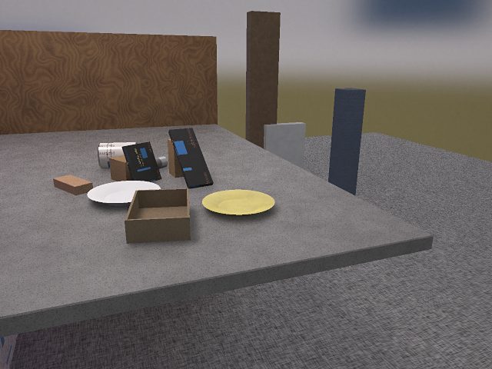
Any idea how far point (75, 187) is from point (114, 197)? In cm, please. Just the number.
10

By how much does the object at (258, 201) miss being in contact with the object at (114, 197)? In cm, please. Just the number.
11

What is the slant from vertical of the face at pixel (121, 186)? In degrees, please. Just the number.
66

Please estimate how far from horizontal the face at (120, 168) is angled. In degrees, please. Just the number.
90

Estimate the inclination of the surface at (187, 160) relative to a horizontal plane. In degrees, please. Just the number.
42

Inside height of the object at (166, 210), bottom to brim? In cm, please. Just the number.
4

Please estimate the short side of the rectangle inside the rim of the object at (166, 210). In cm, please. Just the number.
10

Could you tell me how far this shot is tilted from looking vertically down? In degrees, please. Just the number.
72

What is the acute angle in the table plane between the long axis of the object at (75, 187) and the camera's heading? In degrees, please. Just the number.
52

